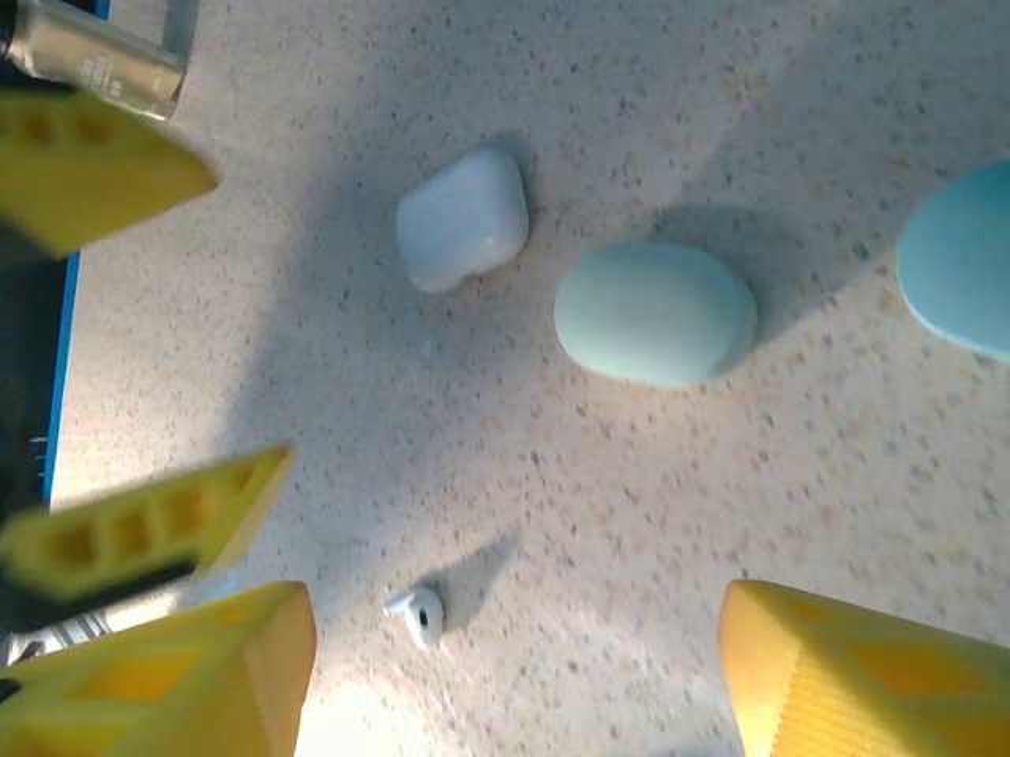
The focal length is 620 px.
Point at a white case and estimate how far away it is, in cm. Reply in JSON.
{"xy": [463, 221], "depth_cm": 23.0}
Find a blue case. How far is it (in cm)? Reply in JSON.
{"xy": [963, 261], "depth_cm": 13.1}
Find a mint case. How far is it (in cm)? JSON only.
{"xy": [655, 313], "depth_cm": 17.3}
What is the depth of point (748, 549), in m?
0.181
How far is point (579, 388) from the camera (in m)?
0.219
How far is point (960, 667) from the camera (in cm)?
6.5
